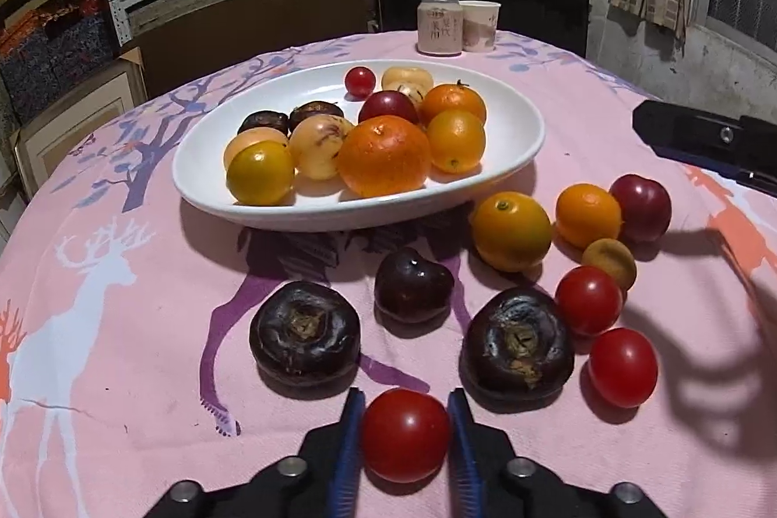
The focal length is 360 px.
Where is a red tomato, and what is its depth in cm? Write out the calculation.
Location: (405, 426)
Edges: (362, 426), (447, 447)
Span in the image = √((447 − 362)² + (447 − 426)²) = 88 px
Physical span ≈ 2.7 cm
Distance from the camera = focal length × physical span / span in the image = 360 × 2.7 / 88 = 11.0 cm
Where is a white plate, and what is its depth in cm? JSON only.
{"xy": [515, 129], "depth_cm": 21.9}
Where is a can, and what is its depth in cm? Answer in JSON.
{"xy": [438, 13], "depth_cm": 36.1}
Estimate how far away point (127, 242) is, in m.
0.194
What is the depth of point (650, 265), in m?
0.169
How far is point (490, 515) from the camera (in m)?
0.066
